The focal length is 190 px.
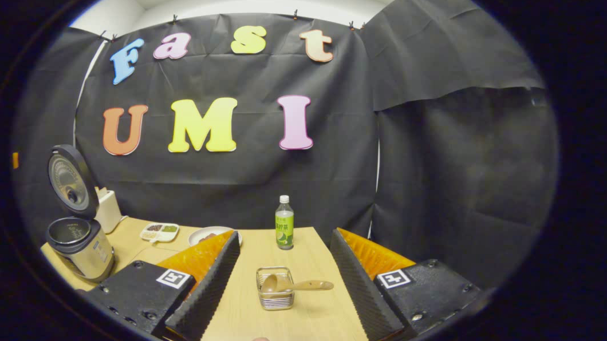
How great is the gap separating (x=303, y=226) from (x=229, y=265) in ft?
3.044

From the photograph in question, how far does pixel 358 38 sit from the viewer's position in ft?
3.040

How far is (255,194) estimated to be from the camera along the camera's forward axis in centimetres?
91.9

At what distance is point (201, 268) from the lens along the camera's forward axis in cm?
7.9

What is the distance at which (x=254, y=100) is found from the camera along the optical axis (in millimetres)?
864

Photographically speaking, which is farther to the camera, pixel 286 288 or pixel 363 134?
pixel 363 134

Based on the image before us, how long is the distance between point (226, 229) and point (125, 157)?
0.690m

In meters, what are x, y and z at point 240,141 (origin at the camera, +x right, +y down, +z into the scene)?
(-0.311, -0.164, 0.866)

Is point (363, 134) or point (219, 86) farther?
point (363, 134)

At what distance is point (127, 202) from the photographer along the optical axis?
0.629 meters

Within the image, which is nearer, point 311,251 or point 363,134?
point 311,251

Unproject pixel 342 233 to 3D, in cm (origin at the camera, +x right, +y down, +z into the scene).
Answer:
(3.3, 5.8, 14.0)

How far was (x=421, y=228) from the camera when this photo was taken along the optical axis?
0.743 meters

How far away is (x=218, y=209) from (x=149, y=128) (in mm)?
610

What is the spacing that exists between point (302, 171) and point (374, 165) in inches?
16.75

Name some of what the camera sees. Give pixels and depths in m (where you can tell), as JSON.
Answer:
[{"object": "green bottle", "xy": [284, 230], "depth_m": 0.606}, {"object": "cooker", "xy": [81, 242]}, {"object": "wire chopstick holder", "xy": [274, 294]}, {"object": "wooden spoon", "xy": [295, 284]}, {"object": "white container", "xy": [109, 210]}]

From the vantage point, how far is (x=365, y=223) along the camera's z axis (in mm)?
1073

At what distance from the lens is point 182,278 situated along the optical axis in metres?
0.058
